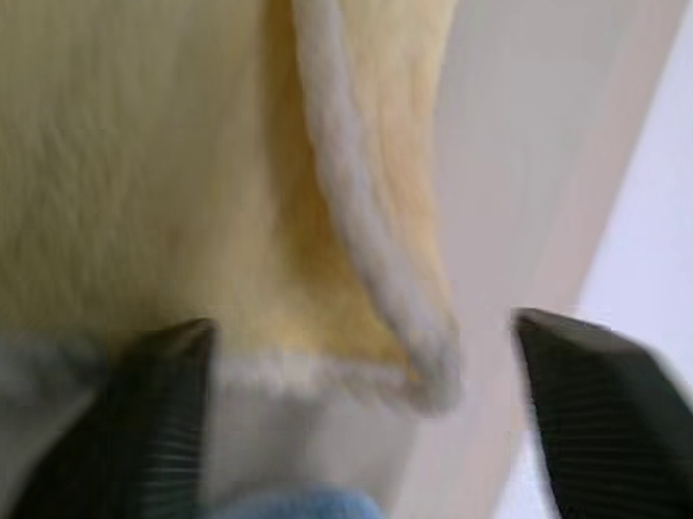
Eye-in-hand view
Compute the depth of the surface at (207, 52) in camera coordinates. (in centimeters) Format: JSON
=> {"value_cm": 9}
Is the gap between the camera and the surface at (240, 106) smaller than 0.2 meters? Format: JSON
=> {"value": true}
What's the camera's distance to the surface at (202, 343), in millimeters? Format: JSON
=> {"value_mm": 82}
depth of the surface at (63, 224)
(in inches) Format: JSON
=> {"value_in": 3}
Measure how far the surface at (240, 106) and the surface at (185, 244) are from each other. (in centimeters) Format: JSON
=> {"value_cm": 2}
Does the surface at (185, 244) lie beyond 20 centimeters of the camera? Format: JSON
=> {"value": false}
